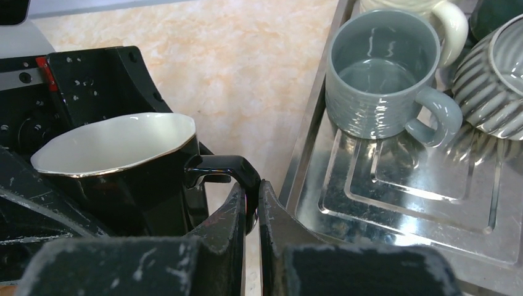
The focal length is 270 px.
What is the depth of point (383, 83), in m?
0.292
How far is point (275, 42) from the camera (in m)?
0.369
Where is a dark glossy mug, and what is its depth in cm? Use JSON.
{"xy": [126, 149], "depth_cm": 15.2}
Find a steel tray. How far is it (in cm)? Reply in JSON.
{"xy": [391, 191], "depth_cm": 27.0}
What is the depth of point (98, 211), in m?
0.121
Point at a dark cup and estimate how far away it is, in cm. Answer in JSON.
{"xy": [481, 21], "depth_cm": 27.0}
